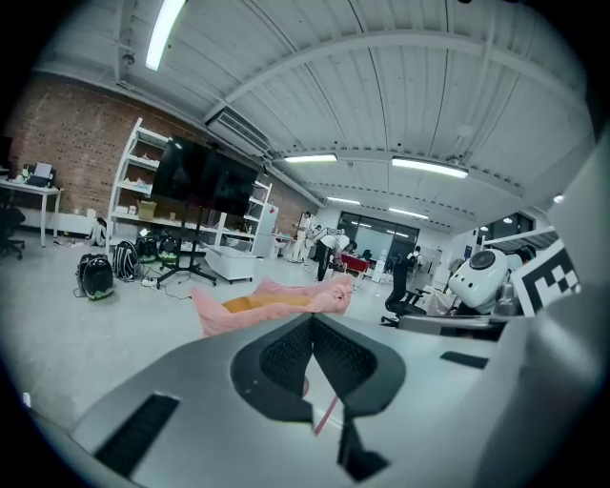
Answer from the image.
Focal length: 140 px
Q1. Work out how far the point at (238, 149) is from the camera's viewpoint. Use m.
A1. 2.849 m

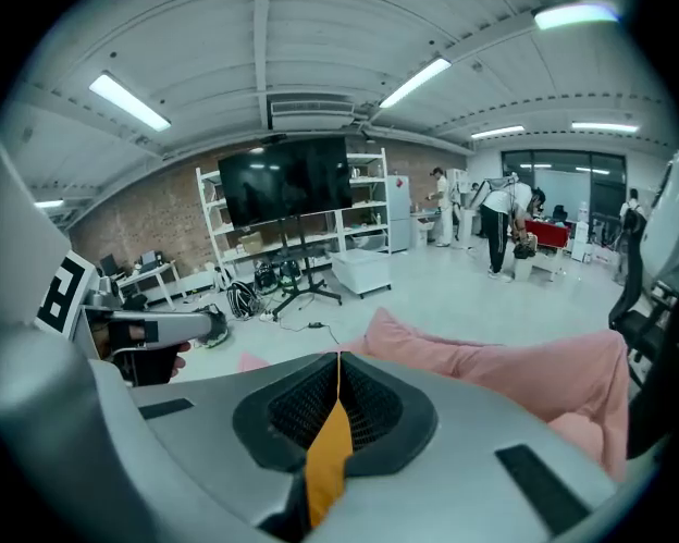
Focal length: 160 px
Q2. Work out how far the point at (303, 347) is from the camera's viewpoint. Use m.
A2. 1.243 m

